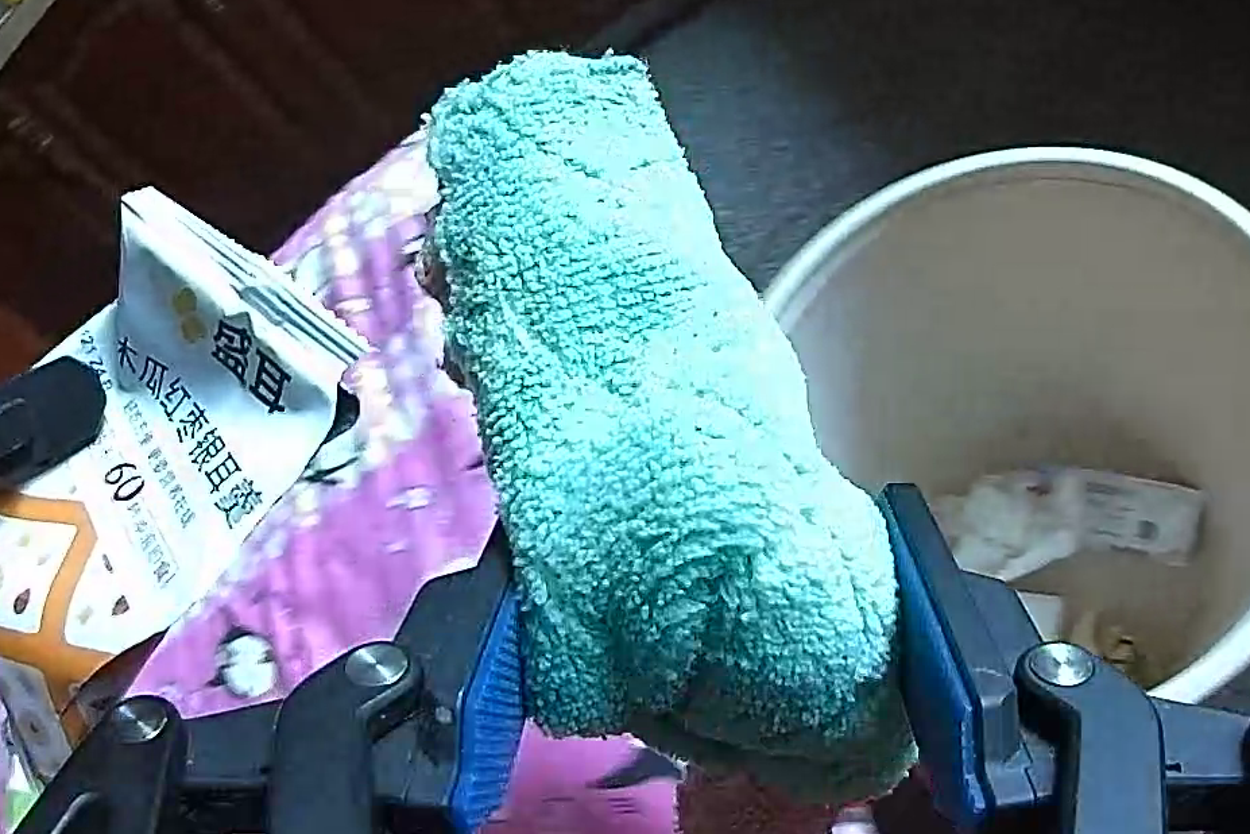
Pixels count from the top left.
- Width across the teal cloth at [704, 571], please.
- 0.044 meters
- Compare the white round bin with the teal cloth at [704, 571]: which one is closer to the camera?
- The teal cloth
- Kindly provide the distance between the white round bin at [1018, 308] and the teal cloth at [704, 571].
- 0.392 meters
